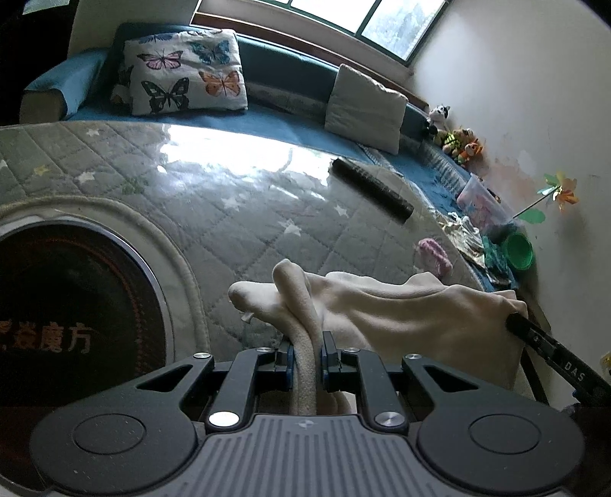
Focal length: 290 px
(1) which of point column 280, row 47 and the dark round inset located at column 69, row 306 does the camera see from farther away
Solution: Point column 280, row 47
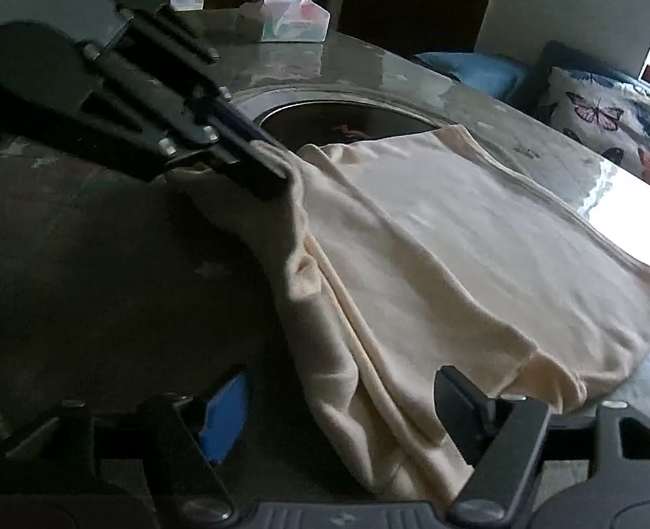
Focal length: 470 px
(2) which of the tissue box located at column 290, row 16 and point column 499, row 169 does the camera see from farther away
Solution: The tissue box located at column 290, row 16
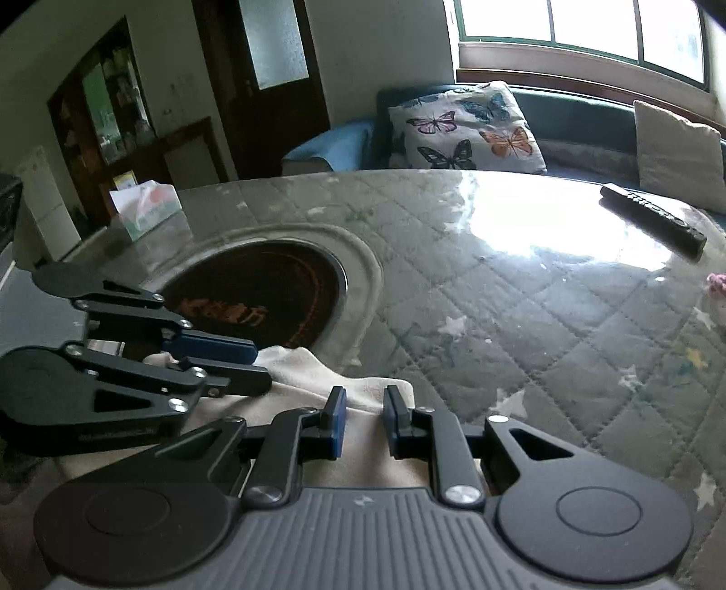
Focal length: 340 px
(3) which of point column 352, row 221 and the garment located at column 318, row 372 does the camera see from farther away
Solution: Point column 352, row 221
